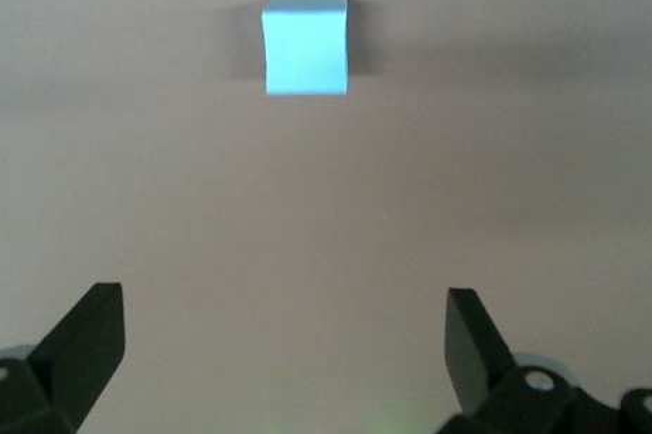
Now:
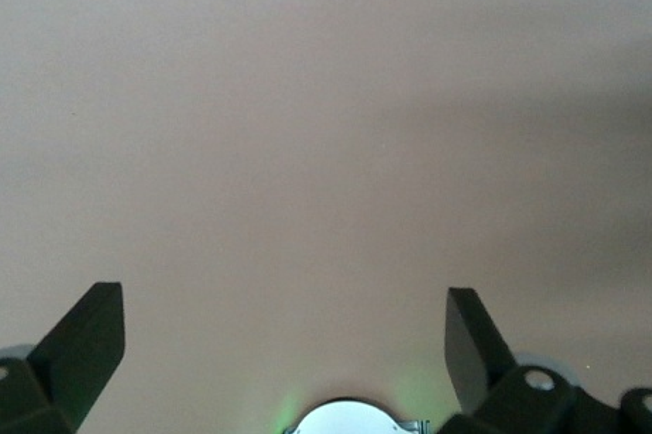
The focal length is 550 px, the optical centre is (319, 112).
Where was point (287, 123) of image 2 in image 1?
[269, 184]
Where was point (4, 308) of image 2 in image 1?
out of view
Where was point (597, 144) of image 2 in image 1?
[641, 227]
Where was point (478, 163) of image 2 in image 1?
[497, 240]
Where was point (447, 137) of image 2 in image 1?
[462, 210]
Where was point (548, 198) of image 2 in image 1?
[574, 282]
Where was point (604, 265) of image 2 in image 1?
[629, 353]
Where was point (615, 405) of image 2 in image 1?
on the gripper
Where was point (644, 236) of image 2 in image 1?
out of view
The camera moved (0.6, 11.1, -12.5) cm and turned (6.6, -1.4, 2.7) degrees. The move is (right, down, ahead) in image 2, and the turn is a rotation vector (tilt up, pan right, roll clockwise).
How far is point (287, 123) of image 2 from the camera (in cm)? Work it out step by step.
In image 1: (269, 184)
Lens distortion: small
Without the rotation = (269, 184) rotated by (-6.6, 1.4, -2.7) degrees = (287, 252)
Disparity in y = 252 - 123 = 129 px
Pixels from centre = 252 - 112 = 140 px
Depth = (focal length * move down - pixels from centre * move ahead) / disparity = (550 * 11.1 - 140 * (-12.5)) / 129 = (6105 - (-1750)) / 129 = 7855 / 129 = 60.9 cm
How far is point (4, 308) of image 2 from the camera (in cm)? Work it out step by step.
In image 1: out of view, so can't triangulate
Depth by eye ~ 69.5 cm
